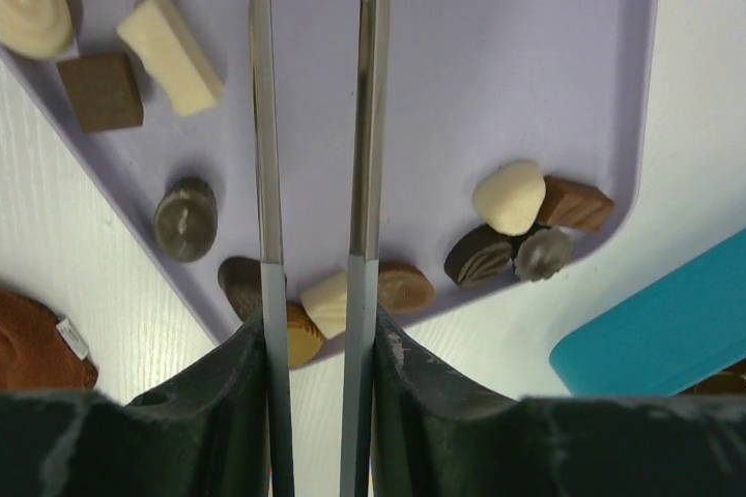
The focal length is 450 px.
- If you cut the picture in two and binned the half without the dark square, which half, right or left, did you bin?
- Right.
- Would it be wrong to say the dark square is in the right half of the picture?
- Yes.
